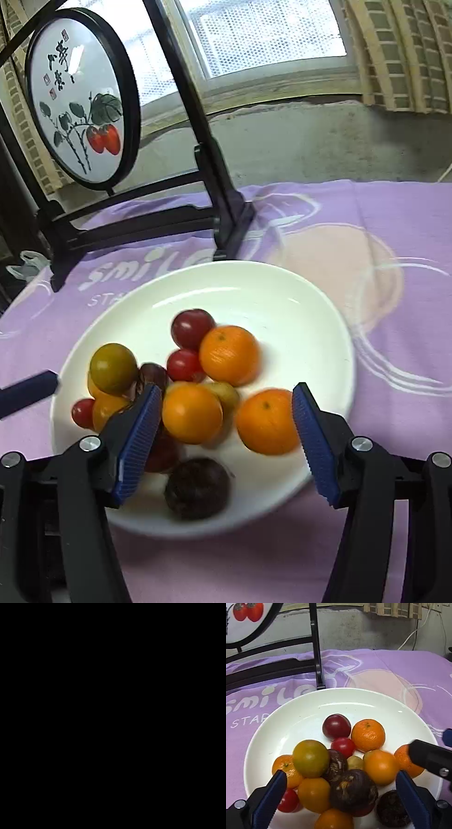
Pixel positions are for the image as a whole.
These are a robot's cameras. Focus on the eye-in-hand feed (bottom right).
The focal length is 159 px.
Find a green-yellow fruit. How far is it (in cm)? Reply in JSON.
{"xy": [311, 758], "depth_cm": 14.2}
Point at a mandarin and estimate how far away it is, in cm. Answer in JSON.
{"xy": [367, 734], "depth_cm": 19.4}
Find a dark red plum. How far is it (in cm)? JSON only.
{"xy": [336, 726], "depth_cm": 20.6}
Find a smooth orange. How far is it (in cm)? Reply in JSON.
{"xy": [381, 767], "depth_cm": 14.8}
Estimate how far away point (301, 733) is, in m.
0.238
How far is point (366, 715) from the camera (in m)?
0.257
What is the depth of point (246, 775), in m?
0.160
